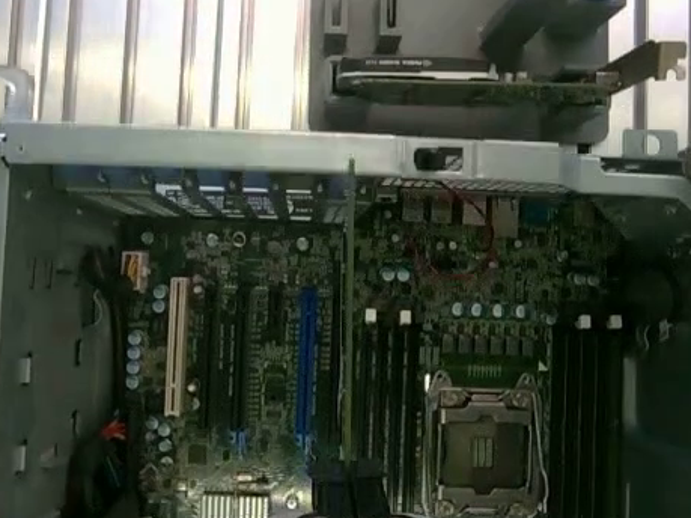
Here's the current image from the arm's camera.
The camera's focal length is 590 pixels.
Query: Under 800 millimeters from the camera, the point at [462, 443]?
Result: yep
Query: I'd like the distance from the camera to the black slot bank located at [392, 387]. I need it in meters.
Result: about 0.383 meters
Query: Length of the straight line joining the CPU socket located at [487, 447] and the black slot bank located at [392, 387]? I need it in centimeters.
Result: about 7.2 centimeters
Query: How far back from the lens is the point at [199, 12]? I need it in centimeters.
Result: about 40.4 centimeters
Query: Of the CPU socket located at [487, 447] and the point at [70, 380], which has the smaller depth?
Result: the point at [70, 380]
